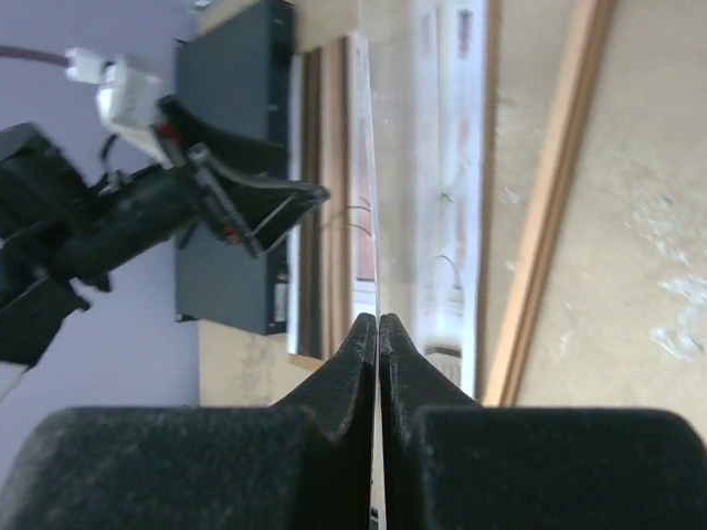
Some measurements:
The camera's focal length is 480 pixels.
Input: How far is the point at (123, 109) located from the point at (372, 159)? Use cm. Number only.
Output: 26.9
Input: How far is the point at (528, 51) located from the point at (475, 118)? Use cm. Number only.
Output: 7.1
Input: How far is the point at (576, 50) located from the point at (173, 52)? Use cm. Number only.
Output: 74.3
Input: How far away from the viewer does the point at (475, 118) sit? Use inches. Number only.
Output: 17.4
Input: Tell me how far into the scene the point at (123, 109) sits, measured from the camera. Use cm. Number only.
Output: 32.9
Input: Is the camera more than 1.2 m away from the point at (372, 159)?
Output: no
